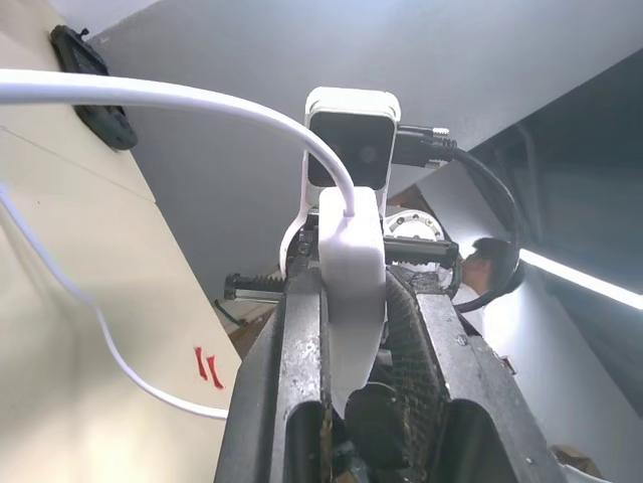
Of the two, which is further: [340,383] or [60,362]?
[60,362]

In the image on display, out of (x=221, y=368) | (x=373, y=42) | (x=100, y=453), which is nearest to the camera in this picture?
(x=100, y=453)

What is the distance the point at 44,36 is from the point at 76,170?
0.916 ft

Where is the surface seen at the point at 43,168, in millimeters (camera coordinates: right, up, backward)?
(-259, 69, -365)

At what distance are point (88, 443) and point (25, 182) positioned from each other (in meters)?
0.220

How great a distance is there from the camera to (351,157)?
7.60 inches

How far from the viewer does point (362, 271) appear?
0.088m

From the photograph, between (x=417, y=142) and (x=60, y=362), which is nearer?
(x=417, y=142)

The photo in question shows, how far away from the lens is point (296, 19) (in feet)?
2.385

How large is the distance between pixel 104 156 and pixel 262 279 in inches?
18.32

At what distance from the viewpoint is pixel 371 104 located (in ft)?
0.604

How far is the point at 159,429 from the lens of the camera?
1.037ft

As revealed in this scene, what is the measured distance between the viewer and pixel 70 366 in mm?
267

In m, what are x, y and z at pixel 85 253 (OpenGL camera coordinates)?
(-0.213, -0.009, -0.357)

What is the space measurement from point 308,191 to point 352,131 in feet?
0.125

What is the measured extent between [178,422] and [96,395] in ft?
0.302

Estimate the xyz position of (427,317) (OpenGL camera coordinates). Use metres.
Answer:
(0.023, -0.016, -0.085)

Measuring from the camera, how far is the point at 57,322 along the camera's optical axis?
277 mm

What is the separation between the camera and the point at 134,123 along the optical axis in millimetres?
728

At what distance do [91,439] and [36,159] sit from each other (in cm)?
26.0

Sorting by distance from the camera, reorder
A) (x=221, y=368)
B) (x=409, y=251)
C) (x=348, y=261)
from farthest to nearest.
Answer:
(x=221, y=368)
(x=409, y=251)
(x=348, y=261)

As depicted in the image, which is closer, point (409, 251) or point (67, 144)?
point (409, 251)

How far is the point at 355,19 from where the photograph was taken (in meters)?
0.742
